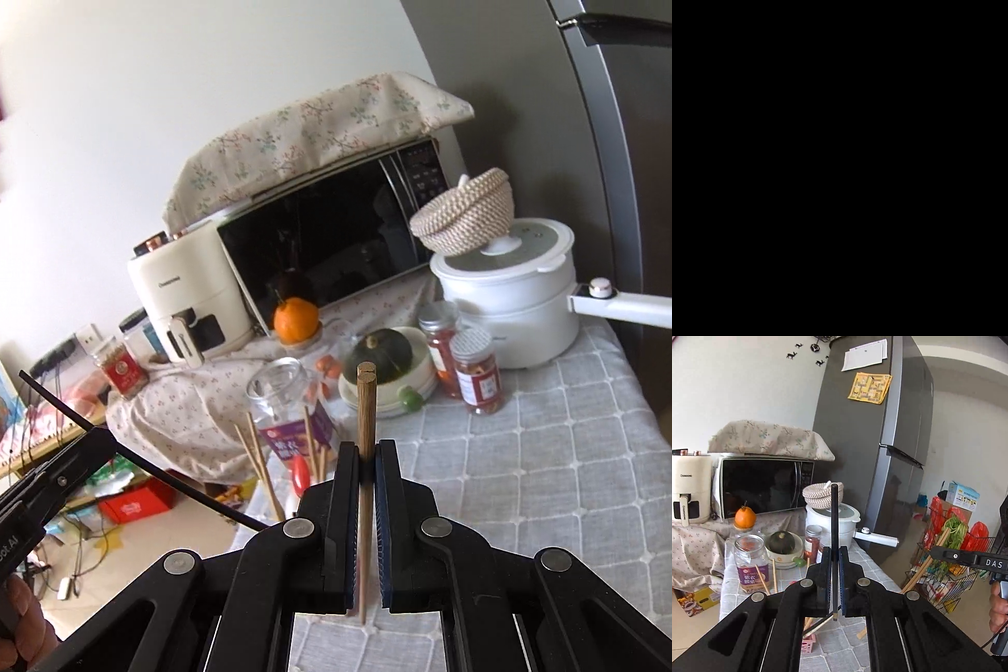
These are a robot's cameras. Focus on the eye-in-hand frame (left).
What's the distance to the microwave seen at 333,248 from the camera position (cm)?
Close to 74.3 cm.

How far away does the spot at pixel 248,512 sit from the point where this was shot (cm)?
About 54.7 cm from the camera.

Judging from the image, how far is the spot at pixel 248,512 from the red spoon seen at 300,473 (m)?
It's about 0.260 m.

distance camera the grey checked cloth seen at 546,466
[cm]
Estimated at 40.5 cm.

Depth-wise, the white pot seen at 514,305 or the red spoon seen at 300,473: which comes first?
Closer: the red spoon

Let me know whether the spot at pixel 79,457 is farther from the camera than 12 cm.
yep

